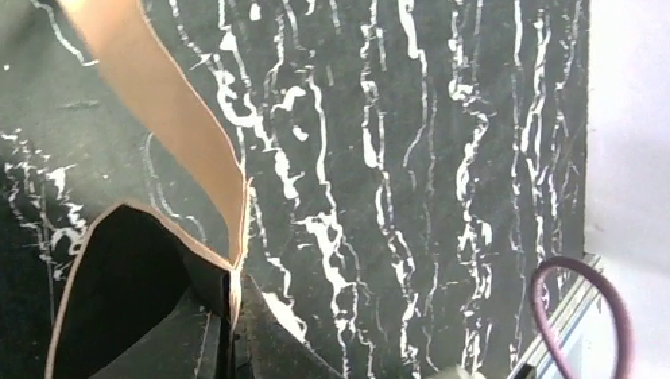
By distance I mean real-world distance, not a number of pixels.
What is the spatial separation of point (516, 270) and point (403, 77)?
0.937 ft

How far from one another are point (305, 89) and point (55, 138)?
137 mm

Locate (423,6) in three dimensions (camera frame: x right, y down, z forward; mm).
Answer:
(53, -112, 373)

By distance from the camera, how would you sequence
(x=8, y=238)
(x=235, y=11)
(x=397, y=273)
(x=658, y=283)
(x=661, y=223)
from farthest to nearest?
(x=658, y=283) → (x=661, y=223) → (x=397, y=273) → (x=235, y=11) → (x=8, y=238)

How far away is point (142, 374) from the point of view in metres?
0.074

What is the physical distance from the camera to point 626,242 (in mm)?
737

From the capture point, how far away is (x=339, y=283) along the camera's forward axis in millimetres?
361

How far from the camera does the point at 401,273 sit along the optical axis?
417 mm

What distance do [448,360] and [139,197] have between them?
1.150 feet

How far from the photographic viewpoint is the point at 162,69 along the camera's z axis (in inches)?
8.36

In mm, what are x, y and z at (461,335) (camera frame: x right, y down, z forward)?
(105, 124, 518)

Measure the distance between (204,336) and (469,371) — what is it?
1.634 feet

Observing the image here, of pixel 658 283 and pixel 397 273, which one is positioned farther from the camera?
pixel 658 283

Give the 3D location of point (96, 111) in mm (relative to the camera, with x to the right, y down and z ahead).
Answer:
(-91, -30, 212)

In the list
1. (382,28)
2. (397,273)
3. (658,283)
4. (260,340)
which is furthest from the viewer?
(658,283)

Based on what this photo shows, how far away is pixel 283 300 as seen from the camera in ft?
1.060

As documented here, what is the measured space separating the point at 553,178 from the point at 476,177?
16.4cm

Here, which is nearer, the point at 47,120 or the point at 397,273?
the point at 47,120

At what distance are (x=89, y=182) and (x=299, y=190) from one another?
125mm

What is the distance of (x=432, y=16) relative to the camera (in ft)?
1.255

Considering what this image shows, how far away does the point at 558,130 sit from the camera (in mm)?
588

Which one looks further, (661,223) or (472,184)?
(661,223)

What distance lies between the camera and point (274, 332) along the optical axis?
0.310ft
